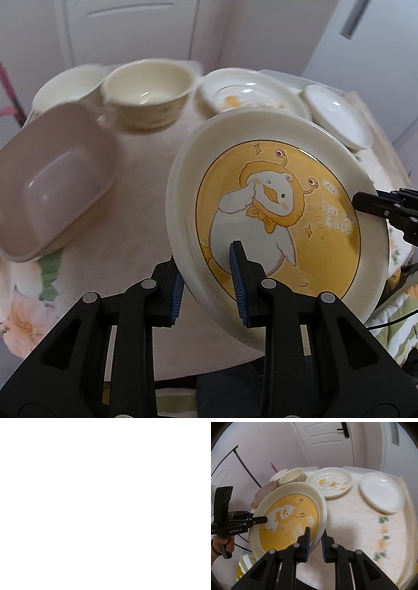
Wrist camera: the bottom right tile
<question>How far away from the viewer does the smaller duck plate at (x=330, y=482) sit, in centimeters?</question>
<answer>27.7 cm</answer>
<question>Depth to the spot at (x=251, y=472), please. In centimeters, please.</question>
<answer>52.6 cm</answer>
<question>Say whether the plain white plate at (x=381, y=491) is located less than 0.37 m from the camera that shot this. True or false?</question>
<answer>true</answer>
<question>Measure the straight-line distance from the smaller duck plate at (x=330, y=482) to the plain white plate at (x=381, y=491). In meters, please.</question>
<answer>0.193 m</answer>
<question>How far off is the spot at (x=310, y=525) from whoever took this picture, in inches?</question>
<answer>5.4 in</answer>
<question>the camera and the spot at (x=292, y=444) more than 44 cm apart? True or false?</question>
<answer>true</answer>
